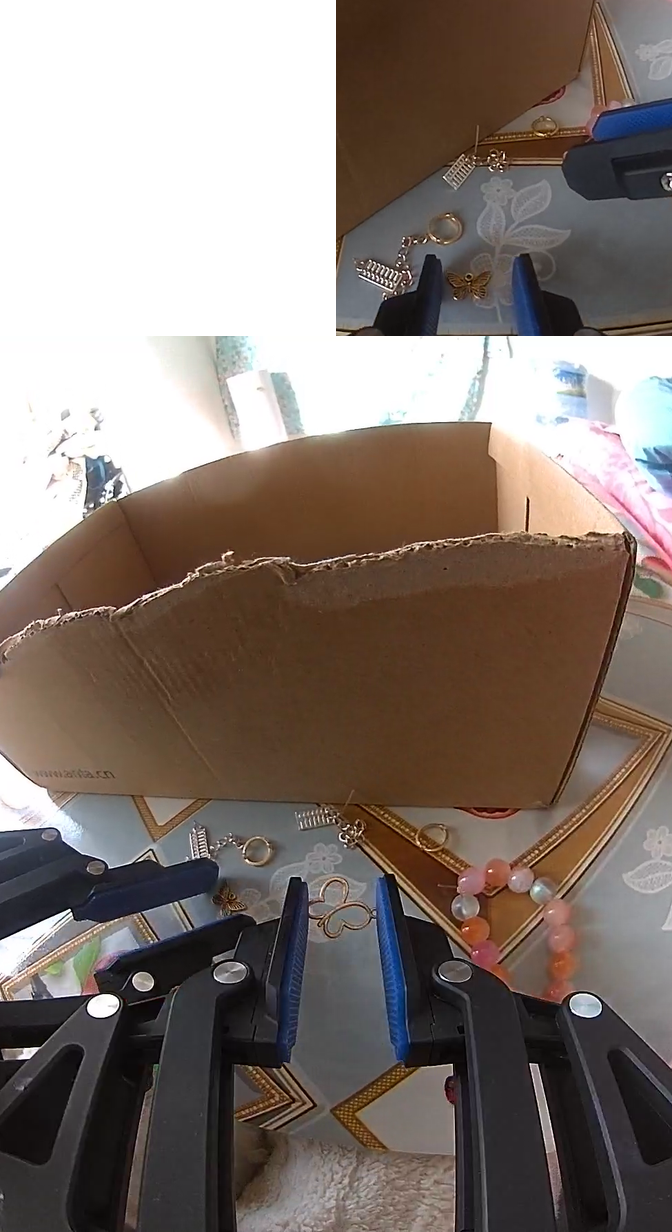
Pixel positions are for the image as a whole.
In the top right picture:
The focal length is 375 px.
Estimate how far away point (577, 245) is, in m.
0.128
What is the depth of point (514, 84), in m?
0.148
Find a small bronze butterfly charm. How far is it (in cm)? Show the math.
Position in the image: (469, 285)
Edges: (451, 286), (488, 284)
Apparent size = sqrt((488 - 451)**2 + (286 - 284)**2) = 37 px
Physical size ~ 1.2 cm
Depth = focal length * physical size / apparent size = 375 * 1.2 / 37 = 12.2 cm
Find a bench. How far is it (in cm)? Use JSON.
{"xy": [655, 257], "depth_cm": 12.3}
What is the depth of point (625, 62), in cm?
18.7
